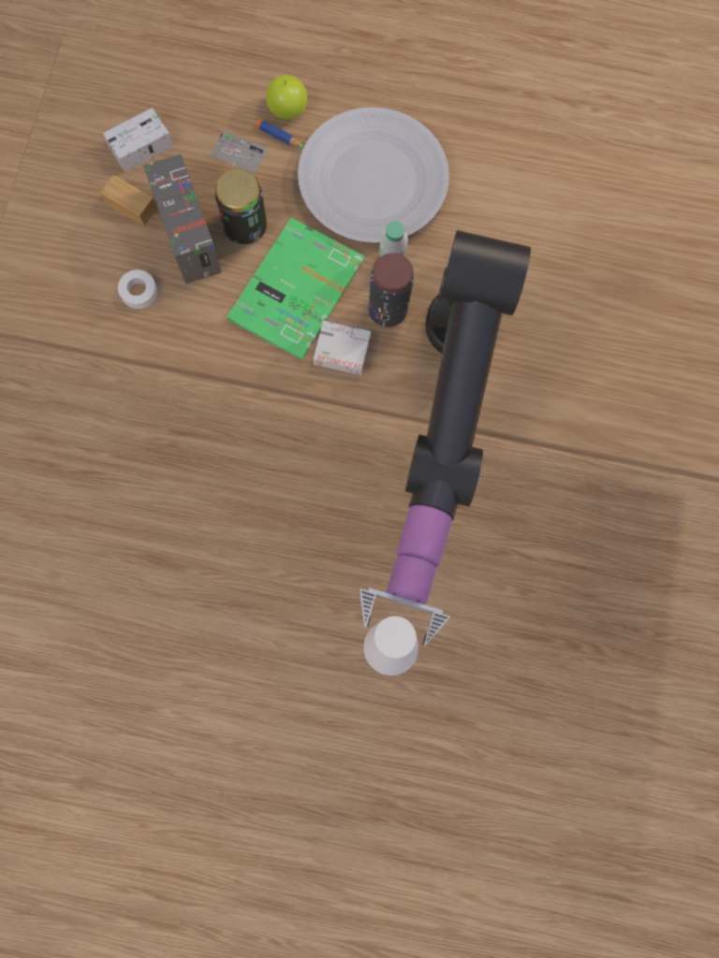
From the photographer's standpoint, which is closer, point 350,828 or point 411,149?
point 411,149

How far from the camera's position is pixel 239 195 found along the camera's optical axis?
1.305 metres

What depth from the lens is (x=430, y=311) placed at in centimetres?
135.9

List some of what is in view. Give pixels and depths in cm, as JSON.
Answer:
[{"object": "box", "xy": [342, 347], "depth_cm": 135.0}, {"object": "jar", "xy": [241, 206], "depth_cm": 130.2}]

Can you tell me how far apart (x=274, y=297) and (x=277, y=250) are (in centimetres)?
8.7

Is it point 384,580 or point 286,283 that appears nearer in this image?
point 286,283

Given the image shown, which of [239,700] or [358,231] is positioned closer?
[358,231]

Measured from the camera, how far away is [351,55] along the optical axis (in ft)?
7.580

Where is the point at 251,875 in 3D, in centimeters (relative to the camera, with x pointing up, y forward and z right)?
(-87.6, 183.8, -23.9)

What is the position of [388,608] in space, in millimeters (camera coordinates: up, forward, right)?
(-308, 1975, 70)

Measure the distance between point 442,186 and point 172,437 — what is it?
3.143 feet

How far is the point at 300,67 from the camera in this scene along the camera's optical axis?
7.538ft

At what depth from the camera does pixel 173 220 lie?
131.4 centimetres

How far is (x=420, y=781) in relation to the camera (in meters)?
1.890

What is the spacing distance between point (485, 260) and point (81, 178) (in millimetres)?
783

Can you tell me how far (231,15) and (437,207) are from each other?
1.333 m

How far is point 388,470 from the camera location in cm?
205.0

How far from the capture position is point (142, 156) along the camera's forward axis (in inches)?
56.22
